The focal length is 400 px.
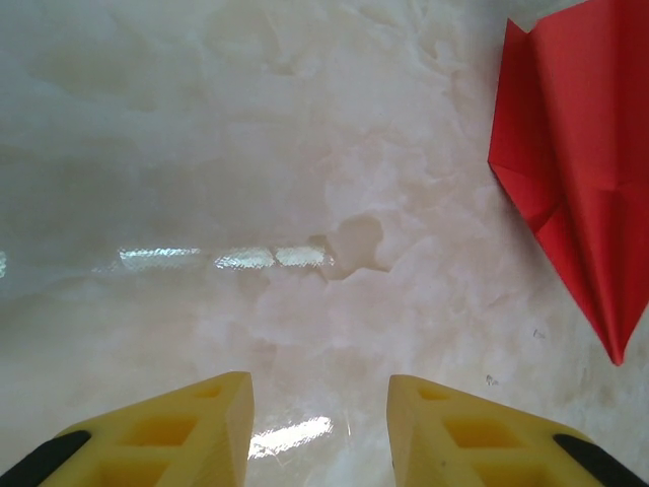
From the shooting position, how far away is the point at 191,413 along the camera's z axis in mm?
70

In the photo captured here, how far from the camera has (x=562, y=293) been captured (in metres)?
0.271

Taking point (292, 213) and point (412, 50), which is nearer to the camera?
point (292, 213)

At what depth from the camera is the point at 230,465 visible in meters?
0.073

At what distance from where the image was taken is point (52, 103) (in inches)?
4.65

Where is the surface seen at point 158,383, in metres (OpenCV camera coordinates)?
(-0.055, 0.047, 0.136)

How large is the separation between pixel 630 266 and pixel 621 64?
10.7cm

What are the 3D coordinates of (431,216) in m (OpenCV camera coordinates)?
(0.057, -0.015, 0.202)

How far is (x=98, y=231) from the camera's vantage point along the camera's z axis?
126 mm

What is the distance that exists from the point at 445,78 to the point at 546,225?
4.14 inches

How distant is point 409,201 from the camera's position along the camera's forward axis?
194 millimetres

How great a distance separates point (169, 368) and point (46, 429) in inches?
1.51

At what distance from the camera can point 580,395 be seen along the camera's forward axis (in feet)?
0.946

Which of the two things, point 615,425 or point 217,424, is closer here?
point 217,424

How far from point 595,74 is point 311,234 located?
18.3 cm

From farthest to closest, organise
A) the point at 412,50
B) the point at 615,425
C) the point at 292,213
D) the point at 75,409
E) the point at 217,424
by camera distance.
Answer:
1. the point at 615,425
2. the point at 412,50
3. the point at 292,213
4. the point at 75,409
5. the point at 217,424

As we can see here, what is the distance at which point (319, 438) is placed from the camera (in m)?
0.171
